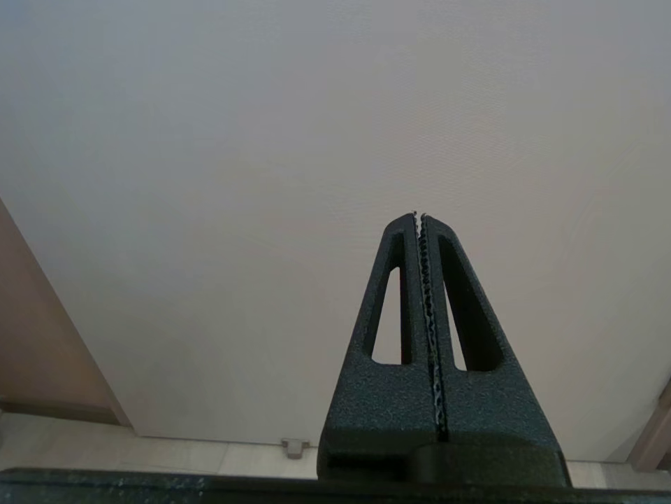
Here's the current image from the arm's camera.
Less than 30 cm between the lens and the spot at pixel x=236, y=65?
no

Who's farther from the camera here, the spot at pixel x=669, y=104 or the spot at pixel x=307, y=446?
spot at pixel x=307, y=446

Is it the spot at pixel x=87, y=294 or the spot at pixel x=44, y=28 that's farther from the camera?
spot at pixel x=87, y=294

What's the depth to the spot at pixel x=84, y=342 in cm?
77.5

